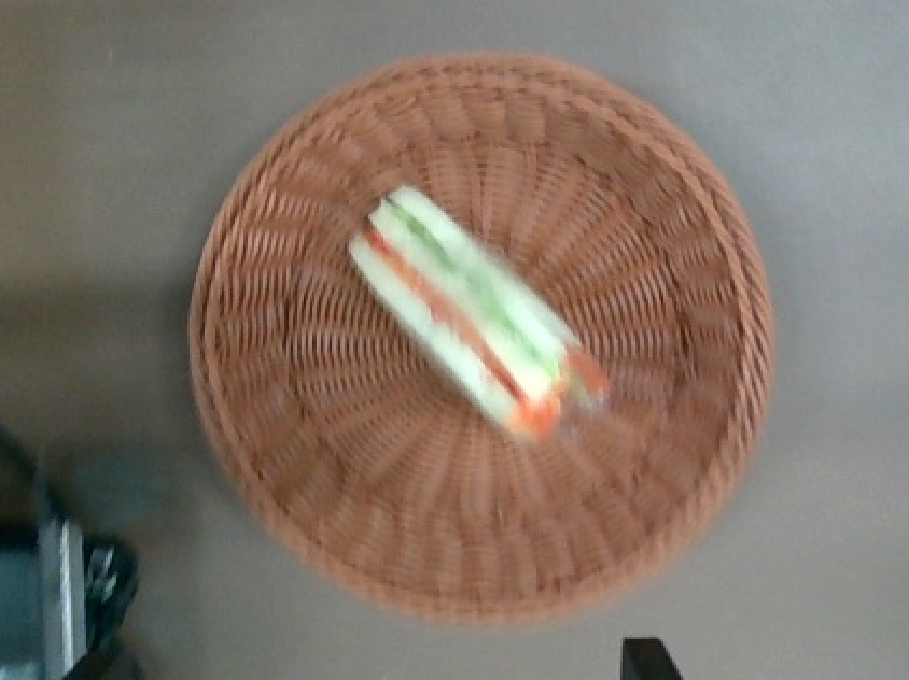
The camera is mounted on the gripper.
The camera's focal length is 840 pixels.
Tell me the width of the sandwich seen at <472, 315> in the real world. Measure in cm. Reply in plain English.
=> Around 5.4 centimeters, I'd say.
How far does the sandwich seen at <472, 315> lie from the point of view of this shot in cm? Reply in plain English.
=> 37.0 centimeters, roughly.
